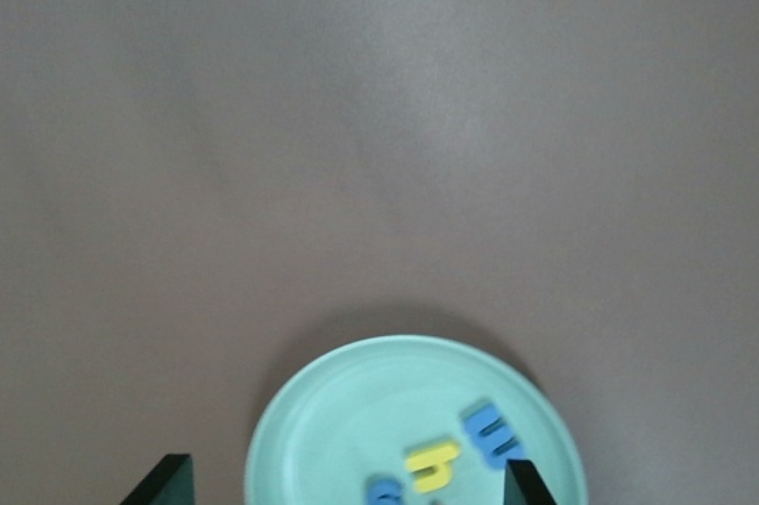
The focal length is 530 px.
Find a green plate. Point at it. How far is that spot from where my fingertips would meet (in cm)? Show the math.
Where the fingertips would meet: at (349, 484), depth ≈ 16.4 cm
Green plate: at (386, 398), depth ≈ 32.7 cm
Forward = object depth − fingertip depth = 32.7 − 16.4 = 16.3 cm
Right of the fingertips ≈ 1.2 cm
Down from the fingertips ≈ 0.8 cm
Straight-line distance = √(forward² + right² + down²) = √(16.3² + 1.2² + 0.8²) = 16.4 cm
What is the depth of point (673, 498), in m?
0.309
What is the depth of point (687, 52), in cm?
28.8
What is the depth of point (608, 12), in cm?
29.3
